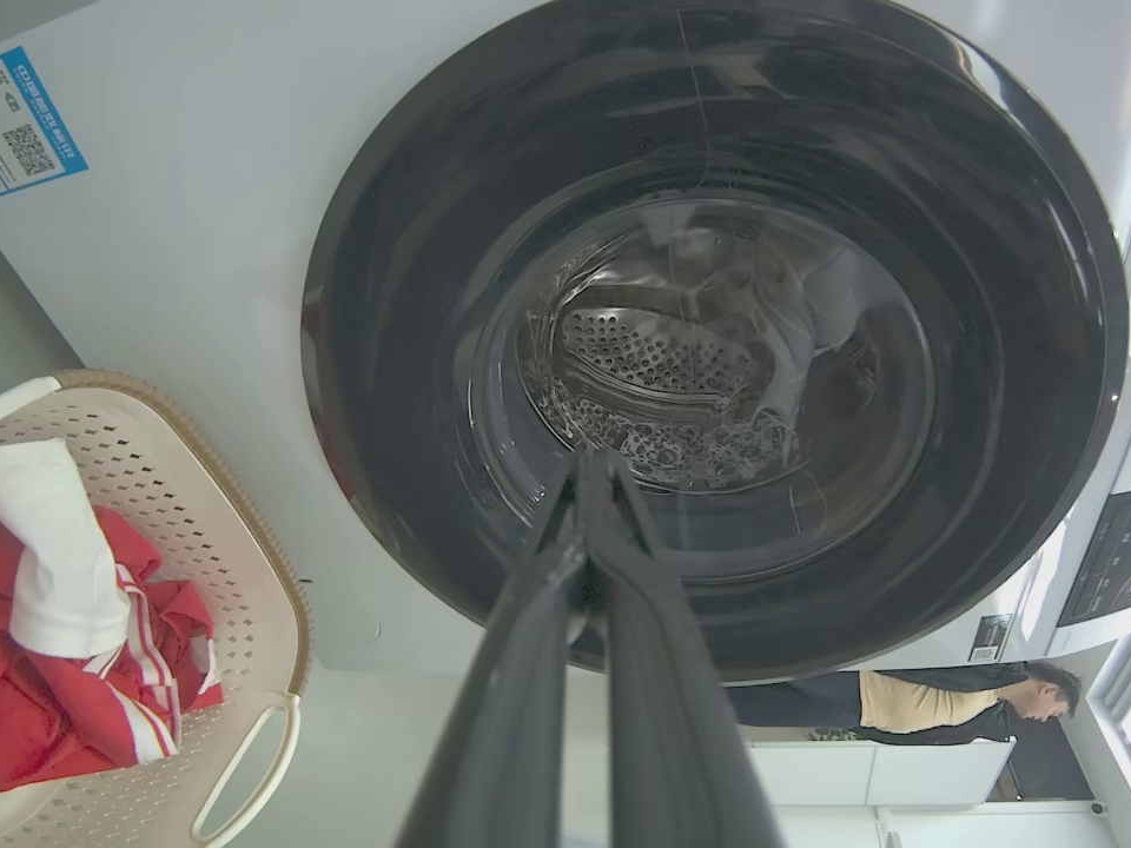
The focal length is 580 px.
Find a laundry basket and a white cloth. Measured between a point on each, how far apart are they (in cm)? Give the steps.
Laundry basket: at (154, 475), depth: about 39.5 cm
White cloth: at (71, 608), depth: about 34.2 cm
Difference in the image plane: about 8.2 cm
Depth difference = 39.5 - 34.2 = 5.3 cm
Total distance = sqrt(difference in the image plane^2 + depth difference^2) = sqrt(8.2^2 + 5.3^2) = 9.8 cm
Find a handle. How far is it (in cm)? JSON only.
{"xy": [285, 708], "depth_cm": 46.1}
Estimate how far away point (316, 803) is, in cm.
71.4
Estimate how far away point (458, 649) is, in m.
0.557
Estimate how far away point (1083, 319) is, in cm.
29.0
